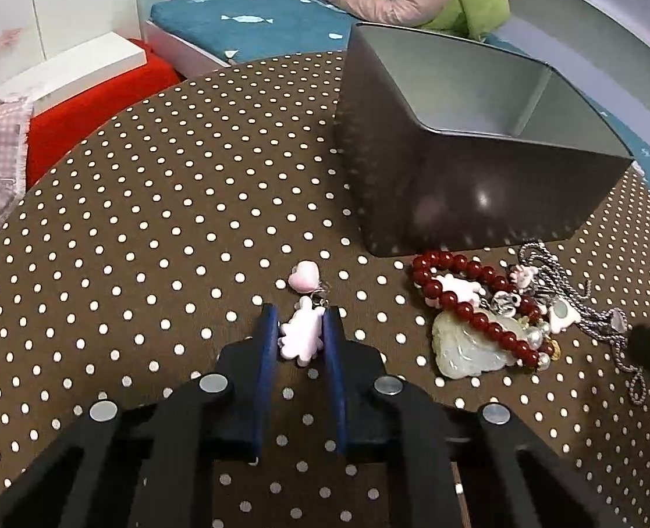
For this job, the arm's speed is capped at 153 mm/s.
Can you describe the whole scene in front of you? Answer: Your two black gripper jaws reach over a brown cloth with white polka dots, with a small pink charm near their tips. To the right are a beaded bracelet, a pale carved piece and a metal chain, with a dark open-topped box behind them. Blue, red and white items are visible in the background.
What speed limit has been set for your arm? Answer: My arm's speed is capped at 153 mm/s.
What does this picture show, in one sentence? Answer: It shows a gripper positioned at a small pink charm on a polka-dot cloth, with some jewellery and a dark open box nearby.
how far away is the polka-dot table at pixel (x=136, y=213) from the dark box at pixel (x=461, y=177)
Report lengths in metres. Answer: About 0.139 m.
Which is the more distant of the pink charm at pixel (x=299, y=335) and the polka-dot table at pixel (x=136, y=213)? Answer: The polka-dot table.
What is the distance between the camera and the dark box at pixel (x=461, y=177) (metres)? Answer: About 0.119 m.
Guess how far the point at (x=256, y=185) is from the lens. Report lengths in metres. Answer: About 0.167 m.
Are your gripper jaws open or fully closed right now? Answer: Open, with a gap
